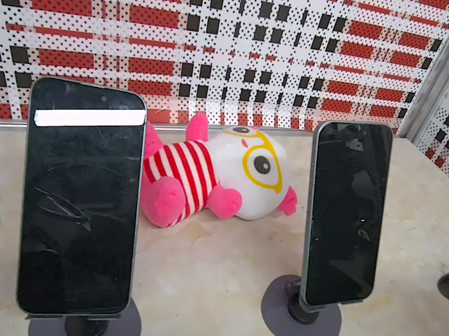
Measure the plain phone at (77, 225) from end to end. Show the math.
Actual size ≈ 14.5 cm
Edge pixels: (70, 314), (90, 85)
Size in pixels = sqrt((90 - 70)^2 + (314 - 85)^2) = 230 px
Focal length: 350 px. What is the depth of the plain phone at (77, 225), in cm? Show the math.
Depth = focal length * actual size / size in pixels = 350 * 14.5 / 230 = 22.1 cm
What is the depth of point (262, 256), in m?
0.40
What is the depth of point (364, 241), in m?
0.30
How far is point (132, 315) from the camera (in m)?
0.31
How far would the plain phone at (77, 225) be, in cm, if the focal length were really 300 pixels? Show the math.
Depth = focal length * actual size / size in pixels = 300 * 14.5 / 230 = 18.9 cm
